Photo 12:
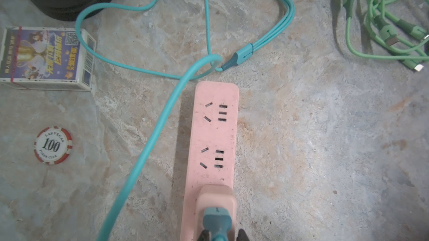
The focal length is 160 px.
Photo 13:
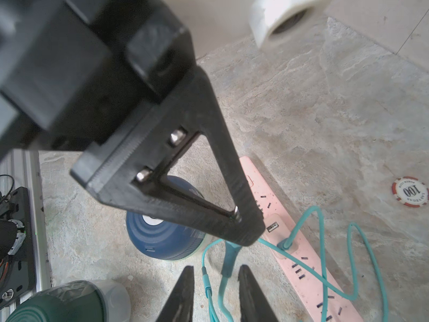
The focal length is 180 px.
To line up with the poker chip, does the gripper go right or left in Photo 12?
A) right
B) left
B
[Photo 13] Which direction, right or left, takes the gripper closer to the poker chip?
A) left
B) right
B
